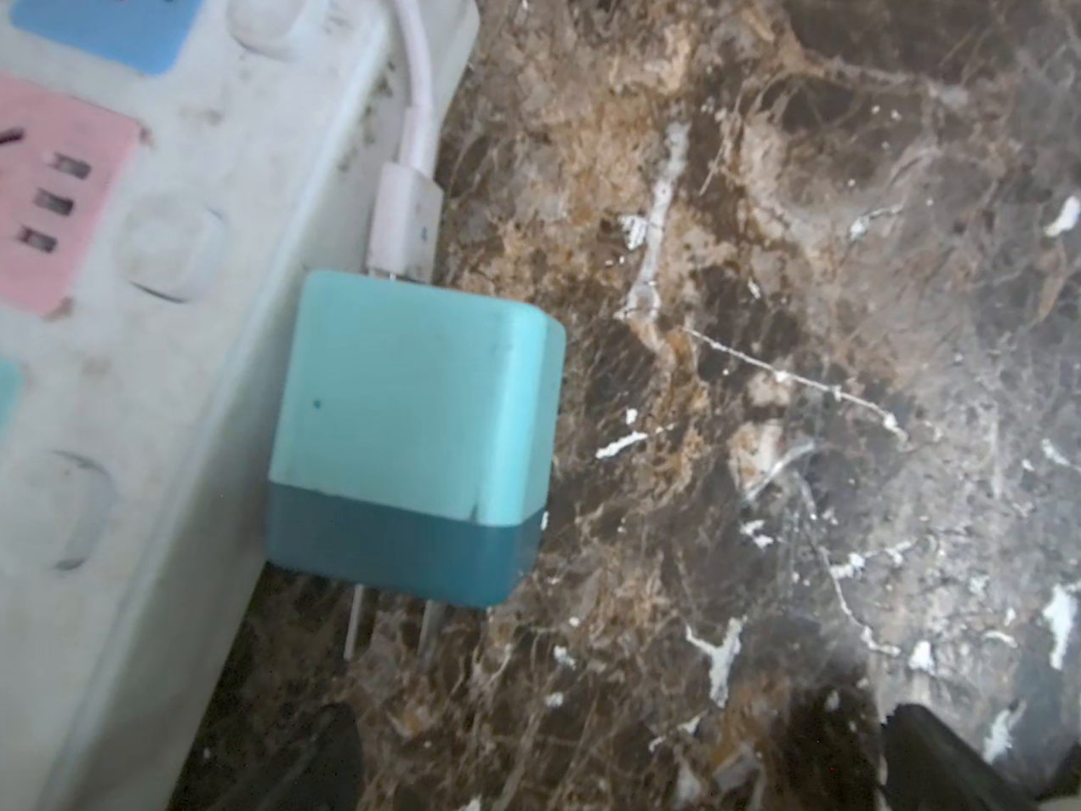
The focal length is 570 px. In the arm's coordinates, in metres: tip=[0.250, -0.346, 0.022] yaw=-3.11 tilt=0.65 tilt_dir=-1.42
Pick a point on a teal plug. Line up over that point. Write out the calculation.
Teal plug: pixel (424, 375)
Where the gripper would land: (625, 715)
Gap right in the picture ≈ -0.027 m
Gap up in the picture ≈ 0.054 m
Picture right, in the arm's axes = (cos(yaw), sin(yaw)) = (cos(-3.11), sin(-3.11)) = (-1.000, -0.032)
Picture up, in the arm's axes = (-sin(yaw), cos(yaw)) = (0.032, -1.000)
Move = gap right · picture right + gap up · picture up = -0.027 · (-1.000, -0.032) + 0.054 · (0.032, -1.000) = (0.029, -0.053) m
New position = tip + move = (0.250, -0.346) + (0.029, -0.053) = (0.279, -0.399) m
Length of the move = √(0.029² + (-0.053)²) = 0.060 m
Lined up to begin with (within 0.02 m)? 0.060 ≥ 0.02, so no
